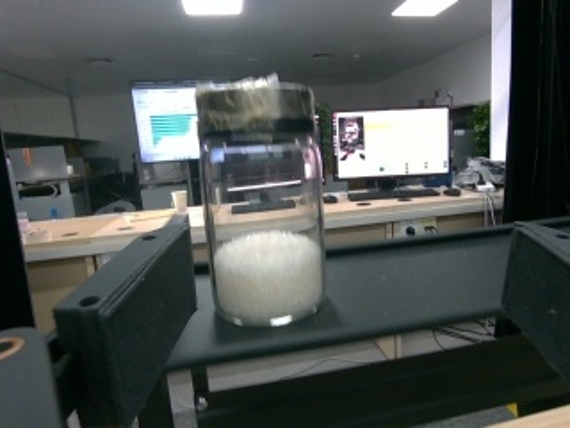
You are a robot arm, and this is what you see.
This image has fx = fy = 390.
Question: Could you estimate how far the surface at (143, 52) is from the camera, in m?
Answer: 4.9

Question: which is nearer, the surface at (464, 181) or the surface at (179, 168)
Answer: surface at (464, 181)

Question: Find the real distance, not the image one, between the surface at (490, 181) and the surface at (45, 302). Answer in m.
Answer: 1.8

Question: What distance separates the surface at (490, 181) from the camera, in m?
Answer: 1.7

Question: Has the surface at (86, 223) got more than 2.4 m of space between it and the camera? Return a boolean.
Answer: false

